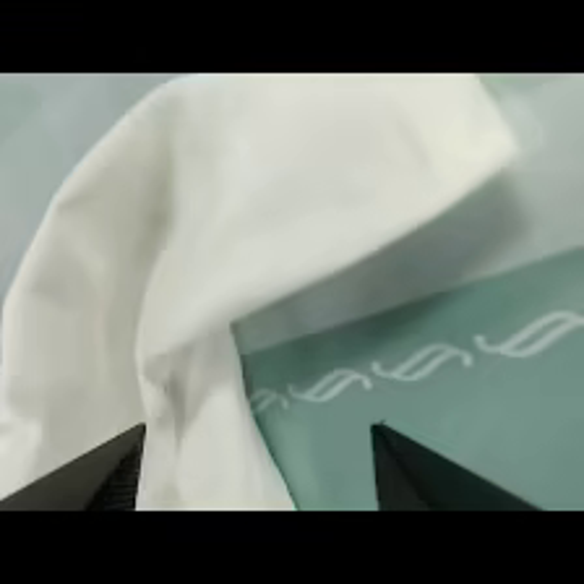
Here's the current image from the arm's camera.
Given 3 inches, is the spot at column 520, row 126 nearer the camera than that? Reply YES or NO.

NO

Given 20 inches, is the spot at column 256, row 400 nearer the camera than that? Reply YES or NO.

YES

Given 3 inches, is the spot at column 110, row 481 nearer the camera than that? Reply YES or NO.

NO

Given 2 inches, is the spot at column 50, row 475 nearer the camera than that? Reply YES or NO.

NO

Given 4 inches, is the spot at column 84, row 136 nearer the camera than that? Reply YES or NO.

NO

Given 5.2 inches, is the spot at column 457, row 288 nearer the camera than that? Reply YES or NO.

NO

